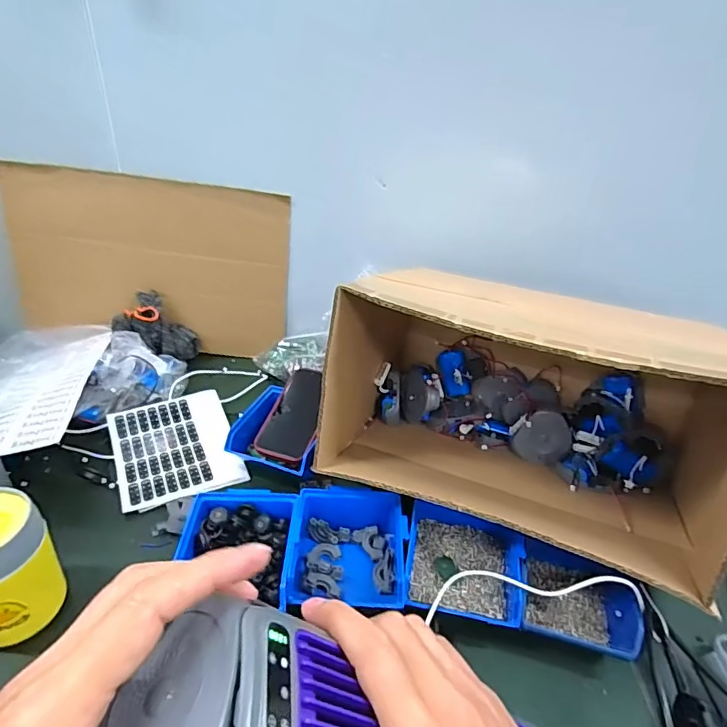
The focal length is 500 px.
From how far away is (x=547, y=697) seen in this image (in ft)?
1.566

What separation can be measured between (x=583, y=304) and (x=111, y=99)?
2.336 ft

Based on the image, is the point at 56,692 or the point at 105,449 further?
the point at 105,449

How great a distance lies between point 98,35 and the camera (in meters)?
0.678

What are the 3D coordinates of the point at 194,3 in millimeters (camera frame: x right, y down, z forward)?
(-243, -515, 717)

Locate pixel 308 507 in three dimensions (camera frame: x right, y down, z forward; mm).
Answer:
(-65, 170, 590)

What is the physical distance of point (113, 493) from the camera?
2.126 ft

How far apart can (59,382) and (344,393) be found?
43.1cm

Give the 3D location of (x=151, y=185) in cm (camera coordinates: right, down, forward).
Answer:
(-32.1, -27.0, 75.9)

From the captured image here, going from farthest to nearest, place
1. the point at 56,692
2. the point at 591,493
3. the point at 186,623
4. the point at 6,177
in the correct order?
the point at 6,177 > the point at 591,493 > the point at 186,623 > the point at 56,692

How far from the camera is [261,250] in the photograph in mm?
822

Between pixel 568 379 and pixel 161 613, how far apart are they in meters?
0.656

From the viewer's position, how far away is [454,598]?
52.3cm

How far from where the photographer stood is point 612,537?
1.818 ft

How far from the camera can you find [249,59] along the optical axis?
818 millimetres

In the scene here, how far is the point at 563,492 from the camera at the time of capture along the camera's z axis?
2.034ft

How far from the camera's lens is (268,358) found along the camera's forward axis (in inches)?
34.77

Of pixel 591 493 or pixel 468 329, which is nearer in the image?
pixel 468 329

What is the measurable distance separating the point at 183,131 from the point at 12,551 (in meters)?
0.651

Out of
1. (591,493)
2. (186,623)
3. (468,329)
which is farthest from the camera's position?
(591,493)

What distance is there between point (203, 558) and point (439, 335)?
23.40 inches

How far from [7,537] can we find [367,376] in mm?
424

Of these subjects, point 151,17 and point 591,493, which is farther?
point 151,17
